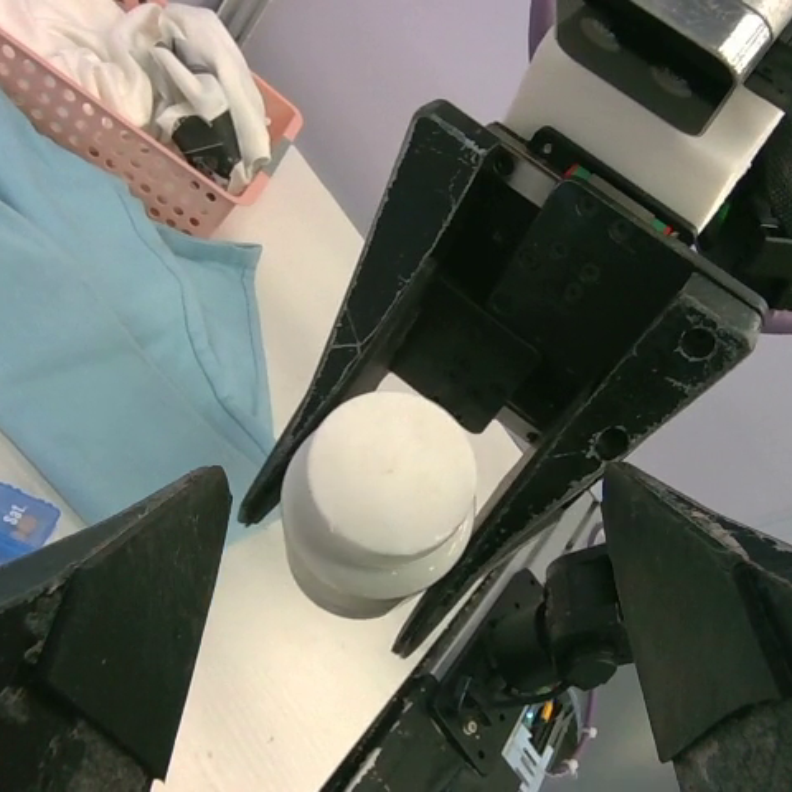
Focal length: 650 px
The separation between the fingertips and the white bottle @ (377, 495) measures 1.3 centimeters.
